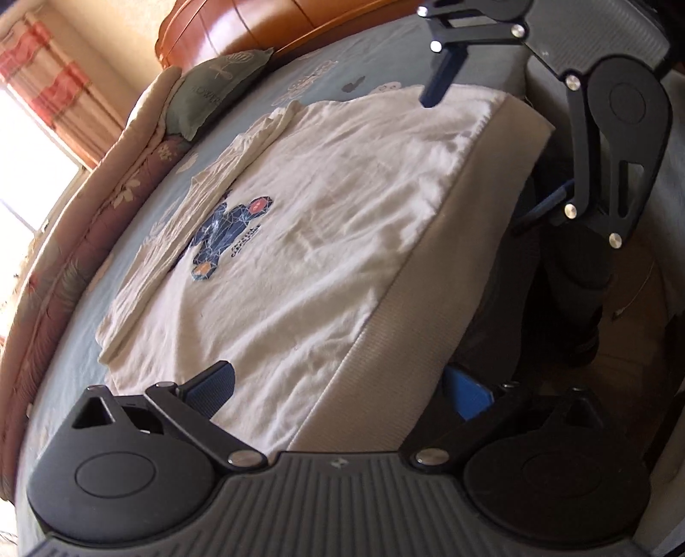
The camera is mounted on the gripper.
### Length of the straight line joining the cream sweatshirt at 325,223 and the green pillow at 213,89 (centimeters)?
Roughly 91.7 centimeters.

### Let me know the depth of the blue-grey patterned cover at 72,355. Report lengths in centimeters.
Roughly 47.9 centimeters.

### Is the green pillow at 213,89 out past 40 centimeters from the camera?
Yes.

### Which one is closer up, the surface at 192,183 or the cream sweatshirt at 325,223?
The cream sweatshirt at 325,223.

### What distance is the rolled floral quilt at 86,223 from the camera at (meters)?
Roughly 0.770 meters.

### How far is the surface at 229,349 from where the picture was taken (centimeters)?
Roughly 19.9 centimeters.

